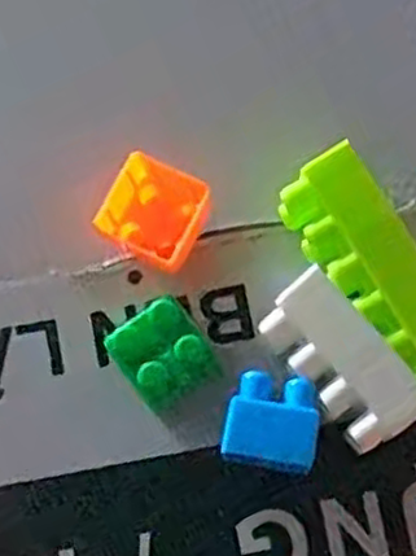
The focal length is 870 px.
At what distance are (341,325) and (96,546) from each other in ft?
0.246

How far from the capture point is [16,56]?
23.43 inches

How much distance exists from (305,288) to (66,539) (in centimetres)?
7.9

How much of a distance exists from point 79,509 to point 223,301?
5.9cm

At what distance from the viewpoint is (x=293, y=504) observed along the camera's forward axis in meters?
0.194

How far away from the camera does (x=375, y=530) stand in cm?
19.2

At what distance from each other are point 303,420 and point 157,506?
4.1 cm

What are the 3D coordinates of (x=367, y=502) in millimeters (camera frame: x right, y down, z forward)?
(37, 51, 193)

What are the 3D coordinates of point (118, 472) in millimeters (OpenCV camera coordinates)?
(-21, 45, 199)

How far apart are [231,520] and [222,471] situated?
0.037 ft

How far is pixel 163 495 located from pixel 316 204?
7.5cm

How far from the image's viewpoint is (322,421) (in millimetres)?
184

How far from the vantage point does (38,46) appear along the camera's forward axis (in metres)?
0.591

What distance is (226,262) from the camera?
0.694 ft

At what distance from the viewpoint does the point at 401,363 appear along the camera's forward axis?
0.602ft

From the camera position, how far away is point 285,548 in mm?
192

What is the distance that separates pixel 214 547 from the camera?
7.59 inches

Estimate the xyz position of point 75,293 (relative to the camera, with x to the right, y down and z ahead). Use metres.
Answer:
(-0.032, 0.004, 0.210)
